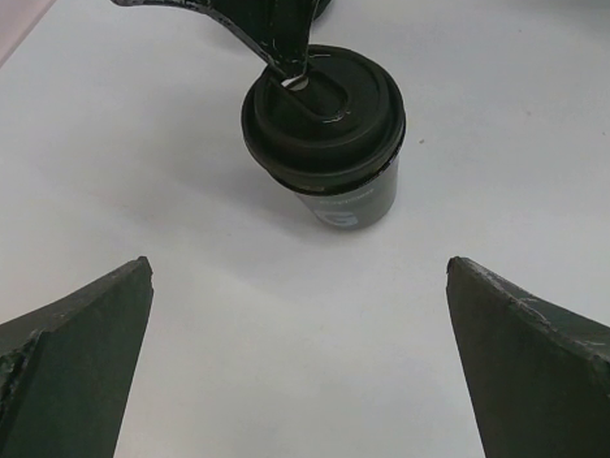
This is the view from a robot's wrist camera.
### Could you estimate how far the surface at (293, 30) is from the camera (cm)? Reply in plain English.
The distance between the lens and the surface at (293, 30) is 23.6 cm.

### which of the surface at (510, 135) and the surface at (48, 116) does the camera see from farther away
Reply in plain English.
Of the surface at (510, 135) and the surface at (48, 116), the more remote from the camera is the surface at (48, 116).

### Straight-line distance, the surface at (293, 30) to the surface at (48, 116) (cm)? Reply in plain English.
The real-world distance between the surface at (293, 30) and the surface at (48, 116) is approximately 35.4 cm.

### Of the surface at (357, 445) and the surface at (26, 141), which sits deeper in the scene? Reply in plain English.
Comparing the surface at (357, 445) with the surface at (26, 141), the object at greater depth is the surface at (26, 141).

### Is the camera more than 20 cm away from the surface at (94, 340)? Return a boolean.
False

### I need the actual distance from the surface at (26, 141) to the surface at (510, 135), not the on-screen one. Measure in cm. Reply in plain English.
The surface at (26, 141) and the surface at (510, 135) are 43.5 cm apart.

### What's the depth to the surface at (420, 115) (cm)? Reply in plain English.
The surface at (420, 115) appears at a camera distance of 39.2 cm.

